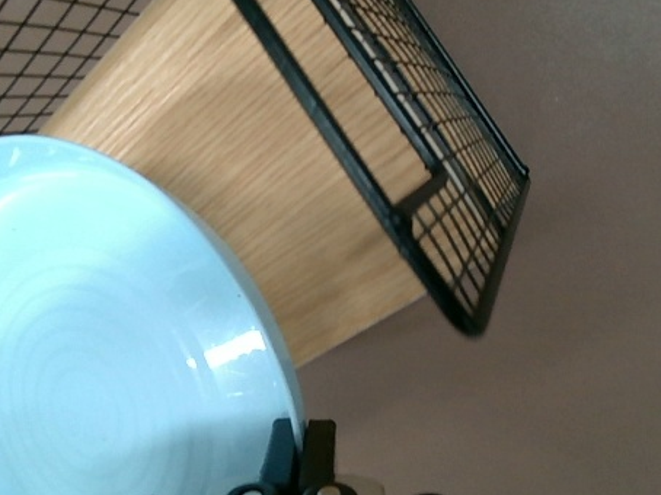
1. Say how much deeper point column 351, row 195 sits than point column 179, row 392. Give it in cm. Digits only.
3.6
